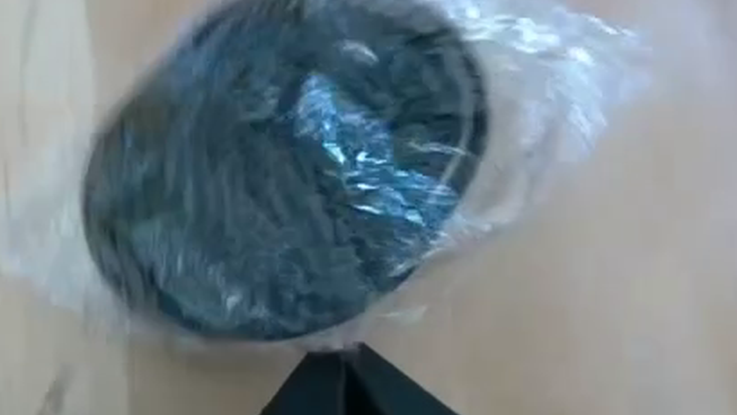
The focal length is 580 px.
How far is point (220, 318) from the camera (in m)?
0.118
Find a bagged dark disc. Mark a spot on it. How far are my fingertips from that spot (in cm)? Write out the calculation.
Where the fingertips would meet: pixel (337, 363), depth ≈ 11.0 cm
Bagged dark disc: pixel (292, 144), depth ≈ 12.9 cm
Ahead = object depth − fingertip depth = 12.9 − 11.0 = 1.9 cm
Right of the fingertips ≈ -0.8 cm
Down from the fingertips ≈ -4.5 cm
Straight-line distance = √(ahead² + right² + down²) = √(1.9² + (-0.8)² + (-4.5)²) = 4.9 cm
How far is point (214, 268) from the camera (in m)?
0.120
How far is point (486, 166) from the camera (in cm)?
14.2
